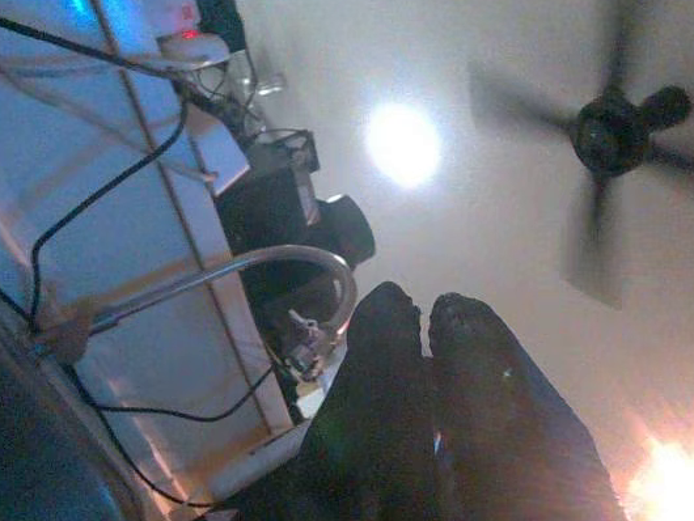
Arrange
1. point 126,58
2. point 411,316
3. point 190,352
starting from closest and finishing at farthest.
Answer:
point 411,316, point 126,58, point 190,352

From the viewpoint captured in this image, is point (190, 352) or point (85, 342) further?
point (190, 352)

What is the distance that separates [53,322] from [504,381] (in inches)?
23.88

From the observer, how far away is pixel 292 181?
0.75 meters

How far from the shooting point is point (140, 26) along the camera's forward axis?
480mm

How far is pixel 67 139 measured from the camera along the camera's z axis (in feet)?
1.67

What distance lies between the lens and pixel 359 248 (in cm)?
87.4

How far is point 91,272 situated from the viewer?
0.58 meters

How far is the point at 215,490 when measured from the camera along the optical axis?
2.309ft

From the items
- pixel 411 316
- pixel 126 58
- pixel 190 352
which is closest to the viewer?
pixel 411 316

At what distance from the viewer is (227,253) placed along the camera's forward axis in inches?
24.83

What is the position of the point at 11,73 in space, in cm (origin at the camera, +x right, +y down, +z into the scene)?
(-28.5, -15.9, 46.4)

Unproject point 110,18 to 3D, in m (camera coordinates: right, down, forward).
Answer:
(-0.203, -0.208, 0.466)

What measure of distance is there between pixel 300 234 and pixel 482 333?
713 millimetres

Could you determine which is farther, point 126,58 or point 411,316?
point 126,58

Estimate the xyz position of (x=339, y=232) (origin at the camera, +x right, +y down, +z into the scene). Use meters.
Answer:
(-0.011, -0.043, 0.847)

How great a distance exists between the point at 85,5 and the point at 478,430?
513 millimetres

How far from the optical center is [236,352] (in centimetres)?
72.1

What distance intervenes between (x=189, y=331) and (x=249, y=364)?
9.5cm

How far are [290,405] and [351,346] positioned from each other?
76.4 centimetres

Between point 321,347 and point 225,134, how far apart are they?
0.796 feet

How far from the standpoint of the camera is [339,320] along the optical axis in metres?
0.52

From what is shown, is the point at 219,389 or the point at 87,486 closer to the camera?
the point at 87,486
